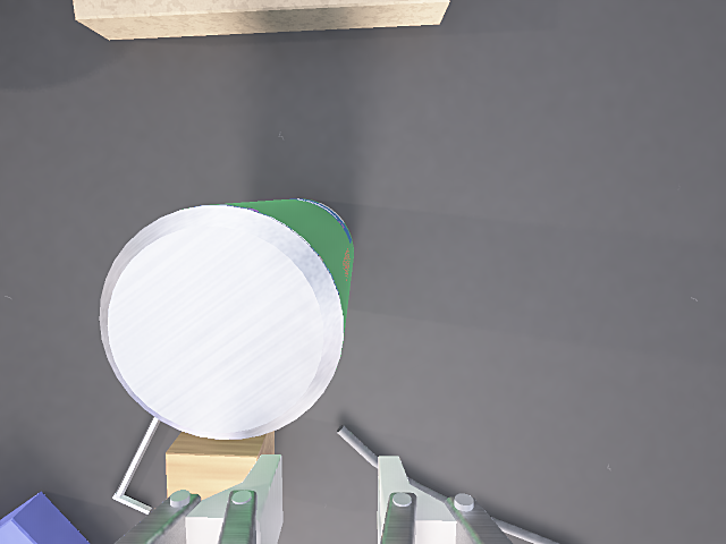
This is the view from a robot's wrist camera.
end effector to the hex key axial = 0.100m
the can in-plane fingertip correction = Left: 0.017m, up: 0.062m
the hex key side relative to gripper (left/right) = Left
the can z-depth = 0.091m
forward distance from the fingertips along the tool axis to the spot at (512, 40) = 0.098m
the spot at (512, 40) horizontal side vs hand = Right
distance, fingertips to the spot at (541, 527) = 0.183m
